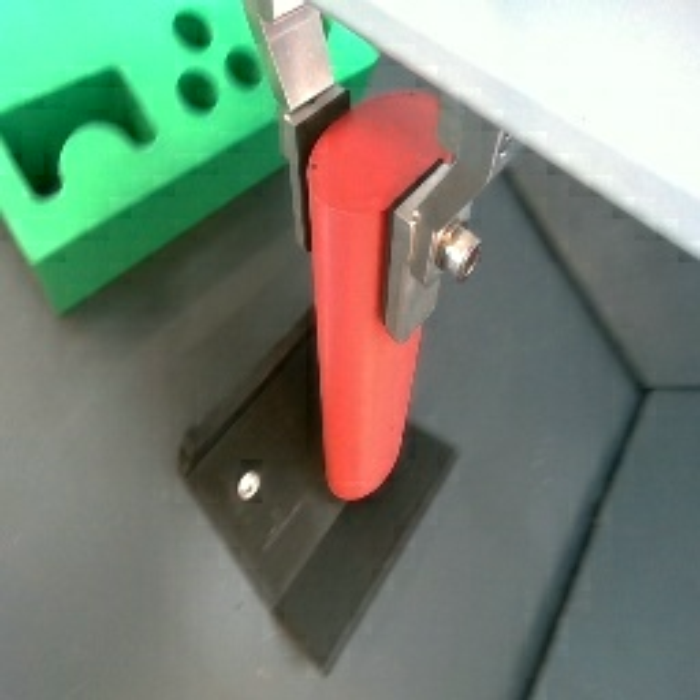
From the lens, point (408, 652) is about 253 millimetres away.
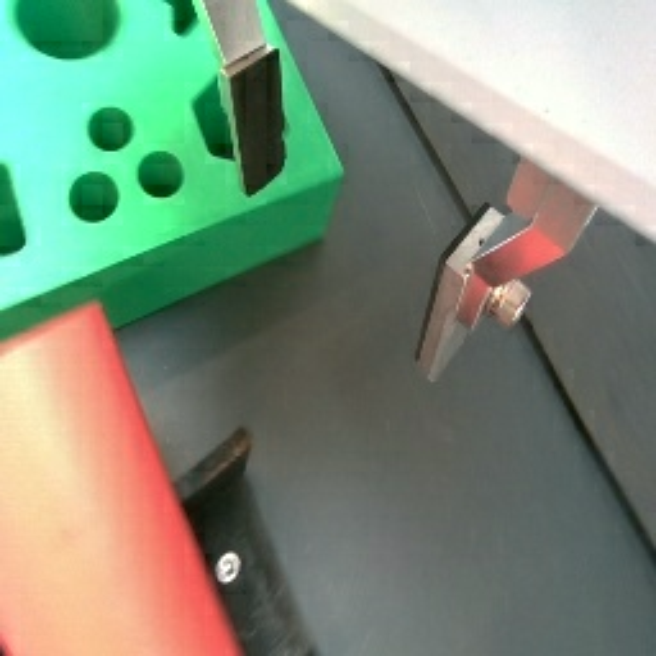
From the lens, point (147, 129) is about 203 millimetres away.
